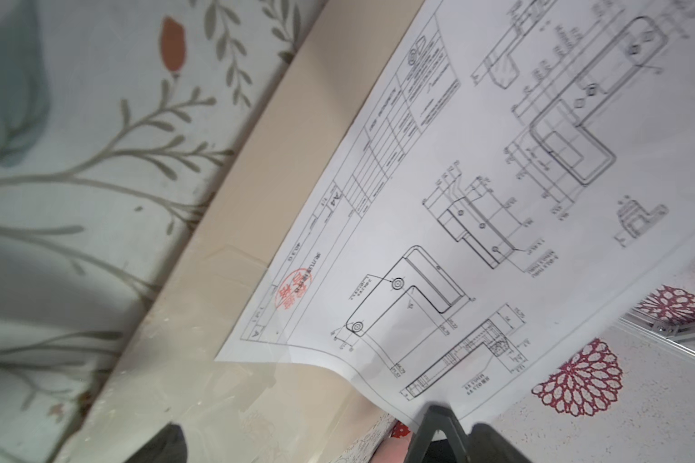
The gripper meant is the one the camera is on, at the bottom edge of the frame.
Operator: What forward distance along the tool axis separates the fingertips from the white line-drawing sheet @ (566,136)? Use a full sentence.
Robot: The remaining forward travel before the fingers are even with the white line-drawing sheet @ (566,136) is 9.1 centimetres.
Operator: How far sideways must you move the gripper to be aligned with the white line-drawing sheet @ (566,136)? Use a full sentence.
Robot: Measured left/right from the fingertips, the white line-drawing sheet @ (566,136) sits 11.4 centimetres to the right.
